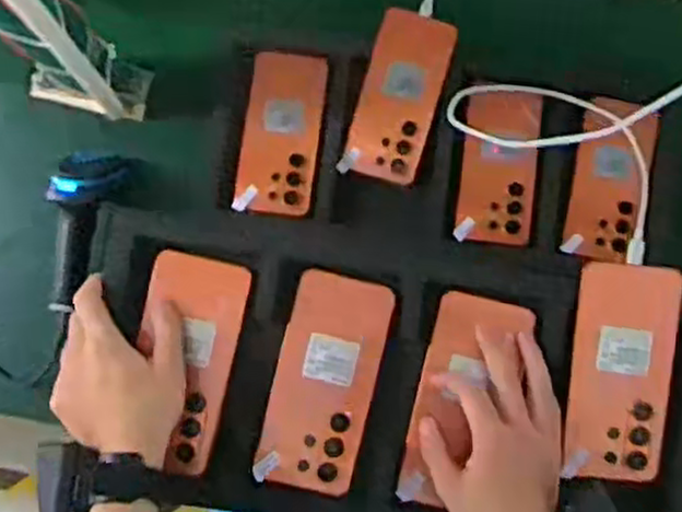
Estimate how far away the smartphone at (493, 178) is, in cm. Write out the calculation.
Opposite edges: (506, 92), (490, 243)
Actual size parallel to the image plane: about 15.9 cm
Apparent size = sqrt((506 - 490)^2 + (243 - 92)^2) = 152 px
Focal length: about 800 px
Distance from the camera = focal length * actual size / apparent size = 800 * 15.9 / 152 = 83.7 cm
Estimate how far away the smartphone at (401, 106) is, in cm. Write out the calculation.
Opposite edges: (424, 16), (374, 177)
Actual size parallel to the image plane: about 17.6 cm
Apparent size = sqrt((424 - 374)^2 + (177 - 16)^2) = 169 px
Distance from the camera = focal length * actual size / apparent size = 800 * 17.6 / 169 = 83.3 cm
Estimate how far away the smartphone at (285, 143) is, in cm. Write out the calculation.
Opposite edges: (292, 53), (270, 213)
Actual size parallel to the image plane: about 17.1 cm
Apparent size = sqrt((292 - 270)^2 + (213 - 53)^2) = 162 px
Distance from the camera = focal length * actual size / apparent size = 800 * 17.1 / 162 = 84.4 cm
